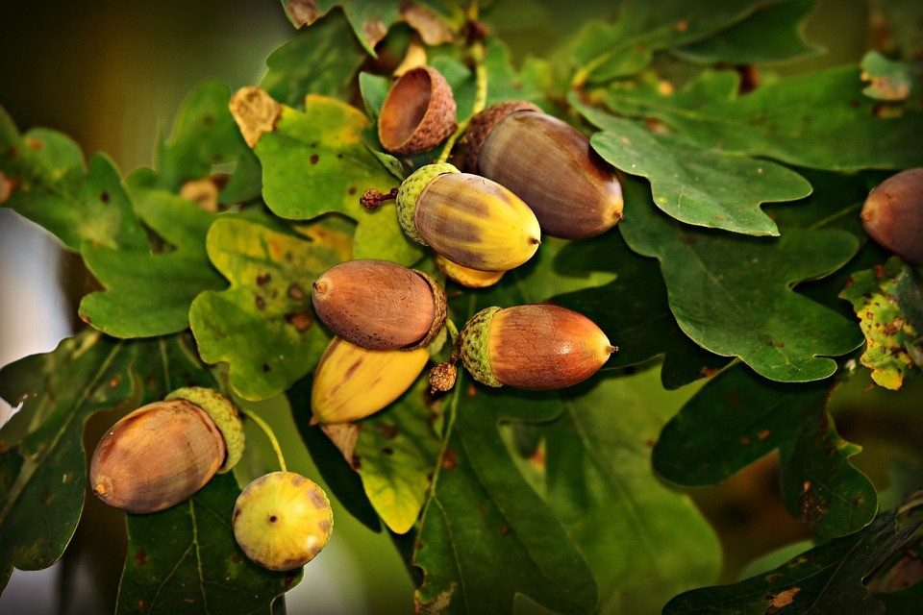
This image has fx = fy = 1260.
depth from camera for the acorn at pixel 546,168 Close to 22.1 centimeters.
Guess how far the green oak leaf at pixel 748,289 is from the lens. Approximately 23.3 centimeters.
What depth does the camera see the ripe brown acorn at pixel 532,346 at? I'd say 21.4 centimeters.
